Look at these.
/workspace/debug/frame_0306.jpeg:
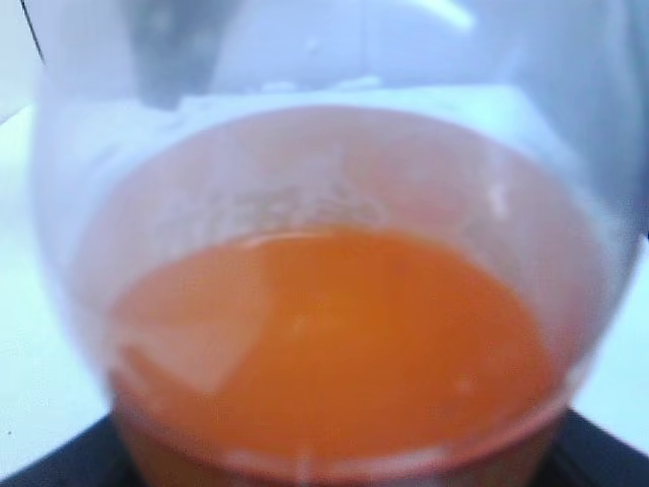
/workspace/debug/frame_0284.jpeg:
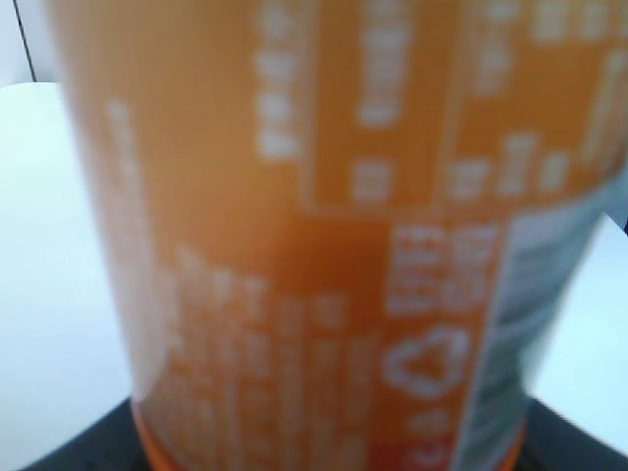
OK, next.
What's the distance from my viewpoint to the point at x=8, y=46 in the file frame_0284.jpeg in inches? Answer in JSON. {"estimate_in": 23.4}
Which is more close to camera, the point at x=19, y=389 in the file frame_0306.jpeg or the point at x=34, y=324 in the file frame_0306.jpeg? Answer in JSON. {"estimate": "point at x=19, y=389 in the file frame_0306.jpeg"}
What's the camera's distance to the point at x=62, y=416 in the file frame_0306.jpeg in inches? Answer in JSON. {"estimate_in": 9.7}
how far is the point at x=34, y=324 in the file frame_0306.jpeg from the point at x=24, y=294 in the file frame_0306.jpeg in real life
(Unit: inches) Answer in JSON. {"estimate_in": 1.4}
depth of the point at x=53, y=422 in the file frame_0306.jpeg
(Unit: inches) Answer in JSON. {"estimate_in": 9.5}
